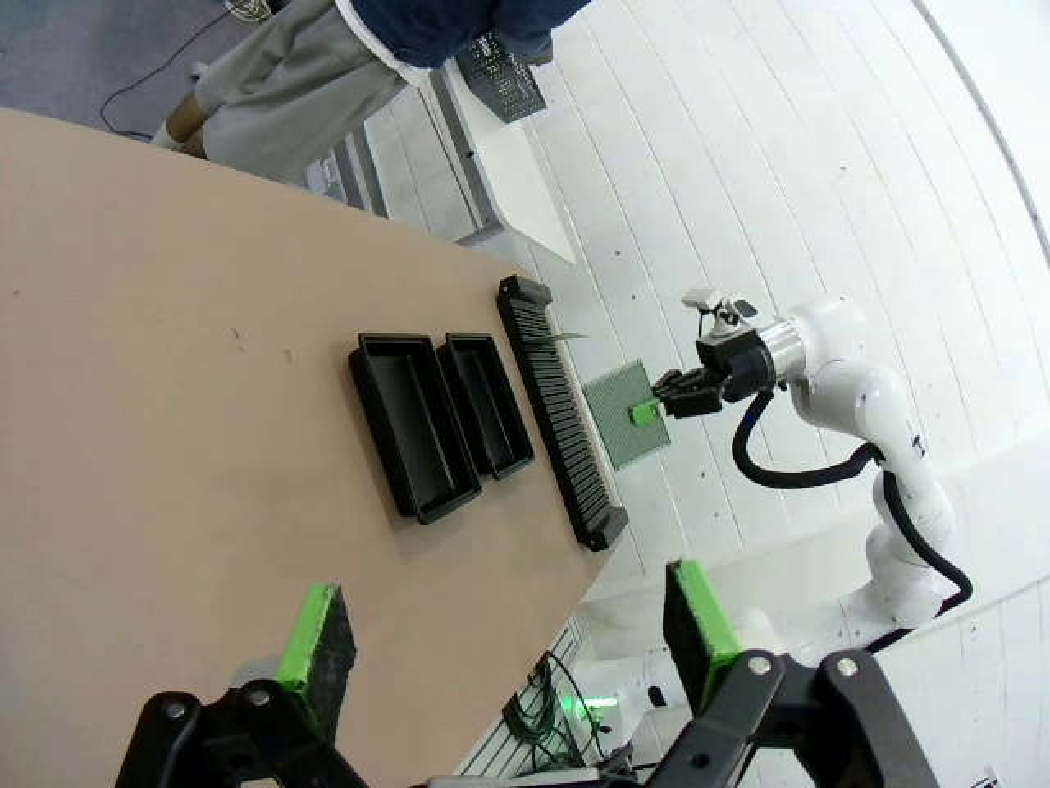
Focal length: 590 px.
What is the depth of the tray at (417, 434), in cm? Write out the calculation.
Real size ≈ 18.9 cm
Edge pixels: (383, 336), (445, 514)
Apparent size = √((445 - 383)² + (514 - 336)²) = 188 px
Depth = focal length · real size / apparent size = 590 · 18.9 / 188 = 59.3 cm
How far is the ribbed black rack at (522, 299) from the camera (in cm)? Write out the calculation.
Real size ≈ 48.0 cm
Edge pixels: (514, 275), (608, 545)
Apparent size = √((608 - 514)² + (545 - 275)²) = 286 px
Depth = focal length · real size / apparent size = 590 · 48.0 / 286 = 99.0 cm
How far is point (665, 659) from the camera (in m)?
1.009
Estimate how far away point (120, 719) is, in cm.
23.7
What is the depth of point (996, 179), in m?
1.577
